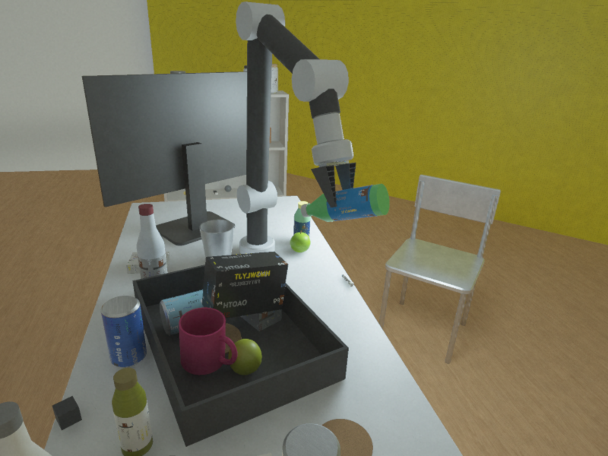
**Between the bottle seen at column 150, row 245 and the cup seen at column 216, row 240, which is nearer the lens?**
the bottle

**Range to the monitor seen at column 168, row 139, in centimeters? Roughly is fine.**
118 centimetres

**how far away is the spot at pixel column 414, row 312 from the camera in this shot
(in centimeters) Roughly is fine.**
257 centimetres

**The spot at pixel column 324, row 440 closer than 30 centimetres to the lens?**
no

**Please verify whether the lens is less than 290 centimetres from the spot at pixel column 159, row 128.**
yes

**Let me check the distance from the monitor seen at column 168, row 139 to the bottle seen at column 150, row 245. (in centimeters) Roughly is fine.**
39 centimetres

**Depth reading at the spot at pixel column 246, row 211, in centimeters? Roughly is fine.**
113 centimetres

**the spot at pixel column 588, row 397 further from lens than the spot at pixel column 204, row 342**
yes

